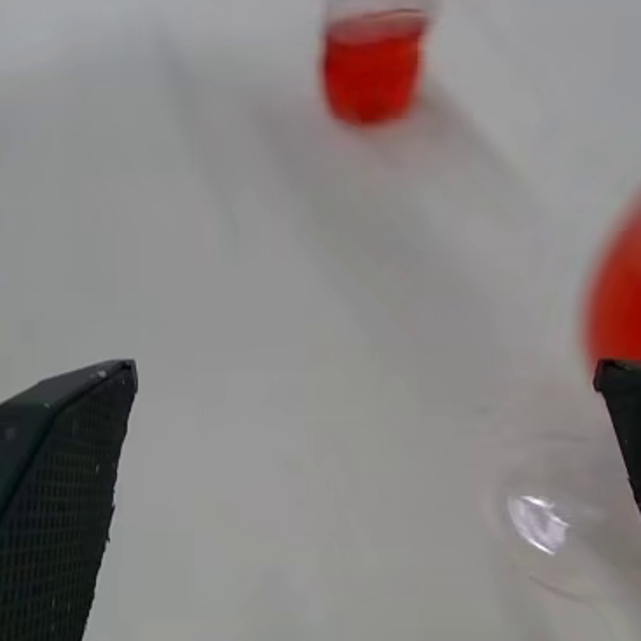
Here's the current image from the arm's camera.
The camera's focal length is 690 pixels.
Q1. width check, the drink at (372, 51) vs 30mm: is it wider
Reply YES or NO.
A1. YES.

Q2. camera to the drink at (372, 51) distance pls
Answer in a sentence.
A2. The camera's distance to the drink at (372, 51) comes out to 371mm.

Q3. How far from the camera would you say the bottle at (381, 0) is? Answer in a sentence.
A3. The range from the camera to the bottle at (381, 0) is 355mm.

